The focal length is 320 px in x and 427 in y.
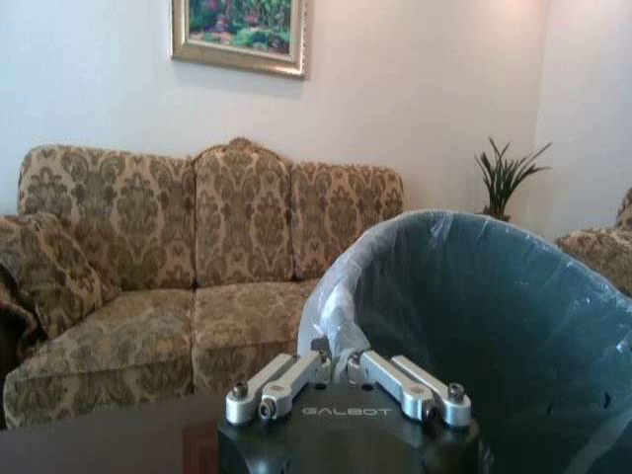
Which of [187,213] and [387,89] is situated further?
[387,89]

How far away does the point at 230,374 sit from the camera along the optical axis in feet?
3.906

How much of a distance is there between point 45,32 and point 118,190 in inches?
29.90

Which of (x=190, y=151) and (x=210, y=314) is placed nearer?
(x=210, y=314)

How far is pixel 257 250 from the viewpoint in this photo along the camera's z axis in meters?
1.804

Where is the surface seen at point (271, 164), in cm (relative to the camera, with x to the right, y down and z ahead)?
(-28.9, -32.3, 188.3)

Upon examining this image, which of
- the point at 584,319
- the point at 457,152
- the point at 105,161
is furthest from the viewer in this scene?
the point at 457,152

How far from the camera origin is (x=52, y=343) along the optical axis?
3.605ft

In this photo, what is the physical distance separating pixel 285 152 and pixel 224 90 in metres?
0.476

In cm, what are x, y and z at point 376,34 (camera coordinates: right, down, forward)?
(40.2, -109.1, 229.1)

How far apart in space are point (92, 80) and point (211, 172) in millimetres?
756

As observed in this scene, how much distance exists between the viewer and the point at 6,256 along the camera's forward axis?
1108 millimetres

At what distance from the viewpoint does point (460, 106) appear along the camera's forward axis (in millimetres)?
2604

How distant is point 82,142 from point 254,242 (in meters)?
1.033

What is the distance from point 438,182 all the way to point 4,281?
2.587 metres

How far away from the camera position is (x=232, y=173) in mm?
1796

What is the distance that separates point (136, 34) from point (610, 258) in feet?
8.153

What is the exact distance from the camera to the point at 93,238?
152.6 centimetres

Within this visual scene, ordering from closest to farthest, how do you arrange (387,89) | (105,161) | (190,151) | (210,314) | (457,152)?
(210,314), (105,161), (190,151), (387,89), (457,152)

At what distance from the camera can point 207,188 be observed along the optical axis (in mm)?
1751

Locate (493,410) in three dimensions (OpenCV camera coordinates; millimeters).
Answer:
(160, 120, 296)

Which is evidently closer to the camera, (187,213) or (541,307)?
(541,307)

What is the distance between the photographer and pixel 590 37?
251.1 centimetres
